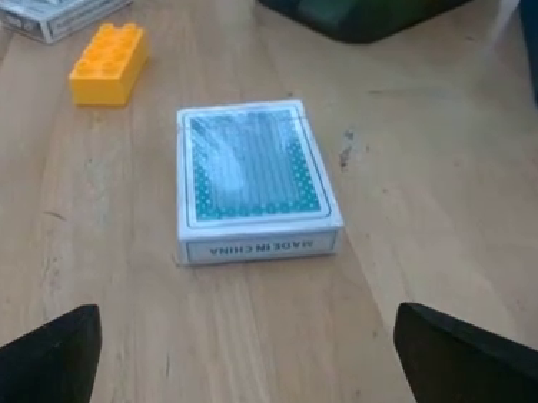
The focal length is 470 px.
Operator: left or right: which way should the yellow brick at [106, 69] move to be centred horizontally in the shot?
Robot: right
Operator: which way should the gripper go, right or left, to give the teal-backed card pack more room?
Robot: left
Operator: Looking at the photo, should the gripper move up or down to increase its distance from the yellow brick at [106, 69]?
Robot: down
